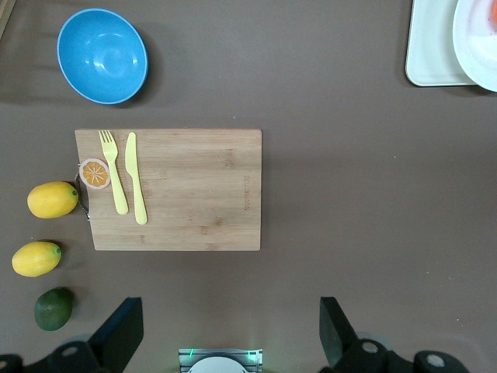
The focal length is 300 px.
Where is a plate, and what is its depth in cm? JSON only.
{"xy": [474, 27], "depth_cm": 49.5}
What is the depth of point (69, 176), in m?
0.560
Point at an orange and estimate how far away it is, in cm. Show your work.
Pixel: (94, 170)
Opposite edges: (94, 158), (94, 189)
Apparent size = 189 - 158 = 31 px
Actual size ≈ 5.6 cm
Distance from the camera = focal length * actual size / apparent size = 300 * 5.6 / 31 = 54.2 cm
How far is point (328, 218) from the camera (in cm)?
59.5
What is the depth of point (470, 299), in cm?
65.5
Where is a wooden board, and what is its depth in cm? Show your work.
Pixel: (199, 174)
Opposite edges: (88, 189), (260, 189)
Apparent size = 260 - 88 = 172 px
Actual size ≈ 32.0 cm
Distance from the camera = focal length * actual size / apparent size = 300 * 32.0 / 172 = 55.8 cm
